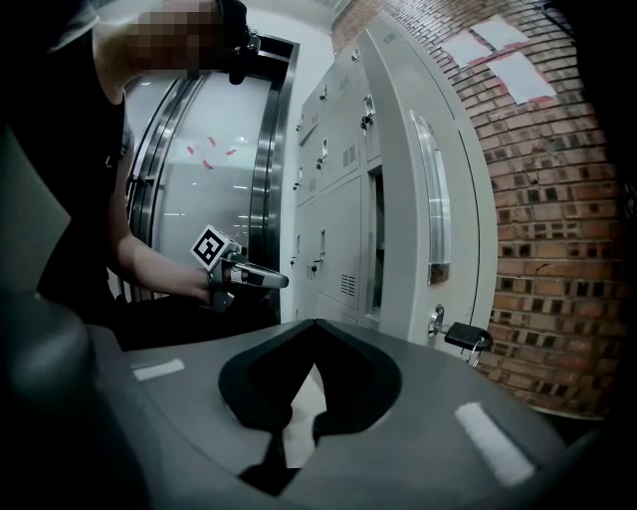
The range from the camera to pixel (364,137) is 40.7cm.
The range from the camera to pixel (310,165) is 77.2cm.
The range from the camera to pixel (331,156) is 57.8cm.
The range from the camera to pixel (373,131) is 37.2cm.
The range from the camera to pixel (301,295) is 81.6cm.
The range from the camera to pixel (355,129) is 44.0cm.
